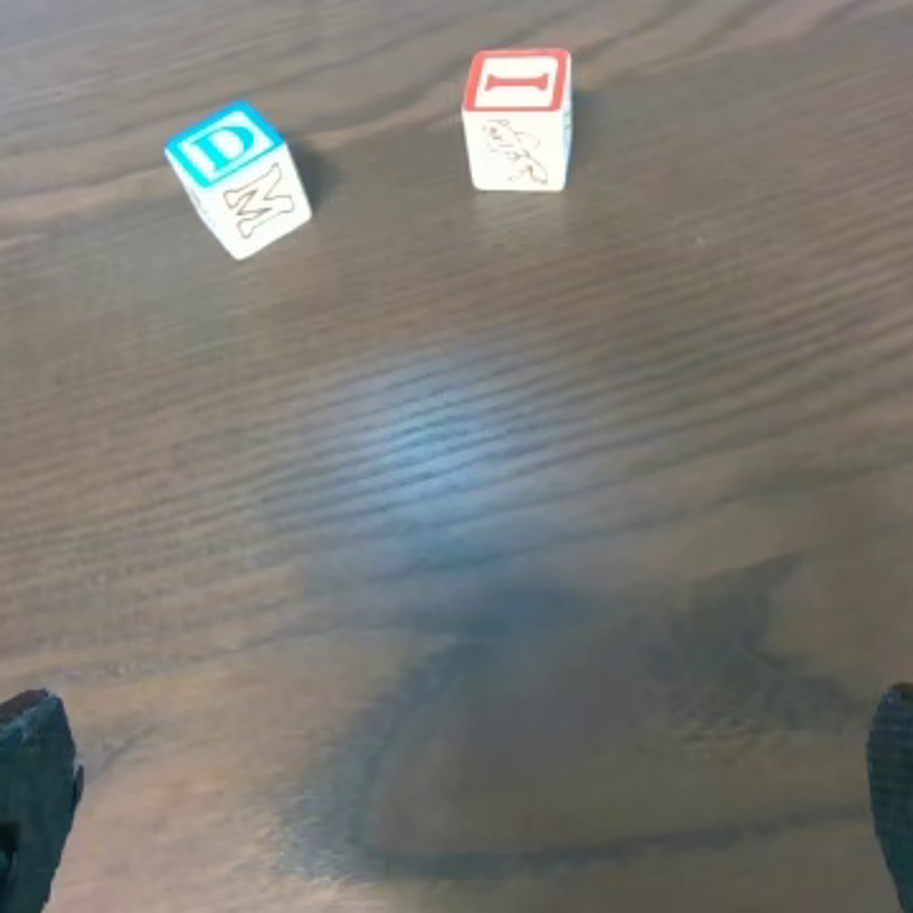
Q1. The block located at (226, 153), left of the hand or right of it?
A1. Horizontally, the block located at (226, 153) is offset from the gripper to the left.

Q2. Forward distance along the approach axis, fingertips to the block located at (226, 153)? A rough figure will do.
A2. Measured along the approach axis, the fingertips are short of the block located at (226, 153) by 7 in.

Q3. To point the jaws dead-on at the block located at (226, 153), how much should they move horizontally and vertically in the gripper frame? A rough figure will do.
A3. The in-plane displacement from the gripper axis to the block located at (226, 153) amounts to 3 in left and 2 in up.

